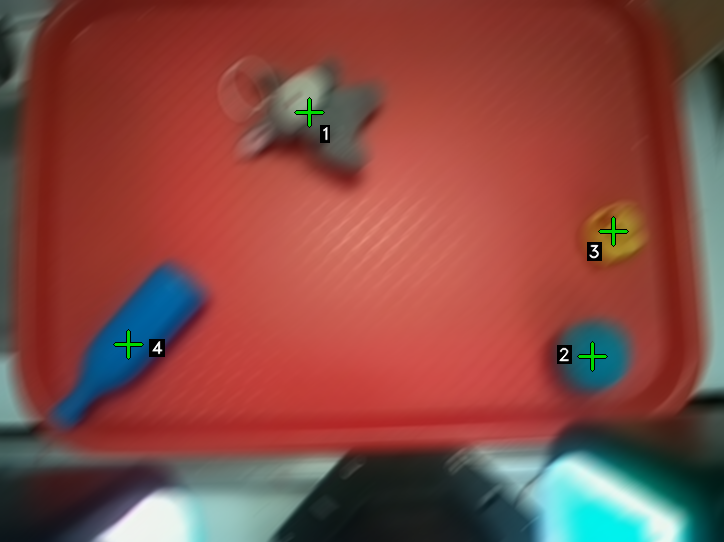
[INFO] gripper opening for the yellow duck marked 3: 32 mm.
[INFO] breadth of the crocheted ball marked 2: 40 mm.
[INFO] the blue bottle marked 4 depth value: 254 mm.
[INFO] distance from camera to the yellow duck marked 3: 277 mm.
